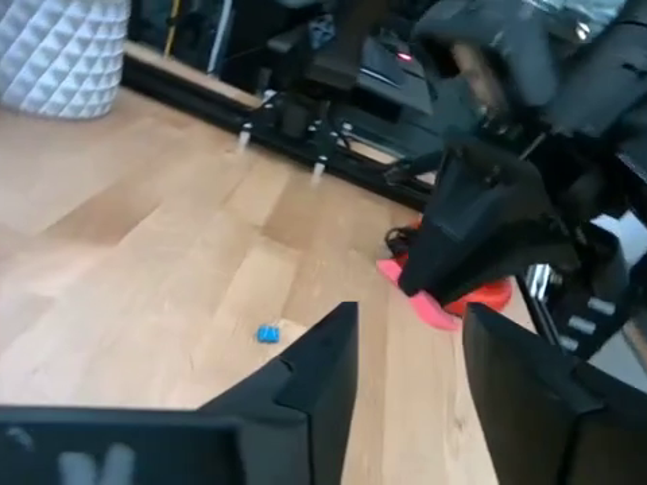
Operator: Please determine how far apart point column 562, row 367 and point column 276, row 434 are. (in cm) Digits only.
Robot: 4.9
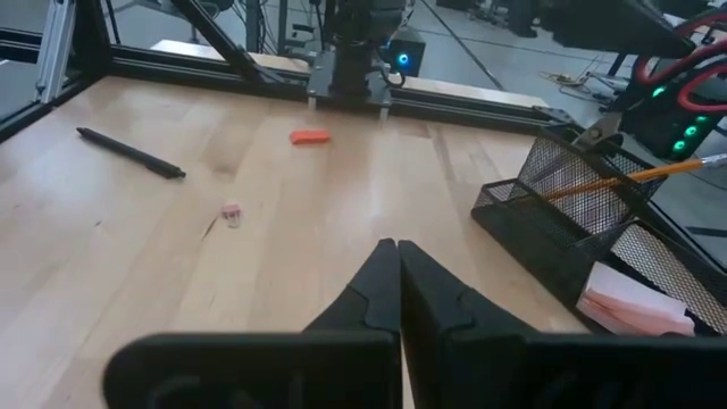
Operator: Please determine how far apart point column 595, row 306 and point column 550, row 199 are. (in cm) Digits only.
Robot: 11.8
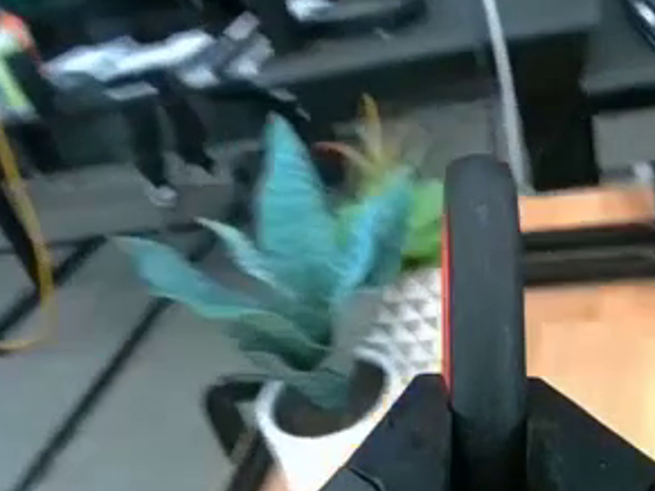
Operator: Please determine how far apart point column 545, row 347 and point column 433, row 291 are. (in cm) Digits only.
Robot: 14.4
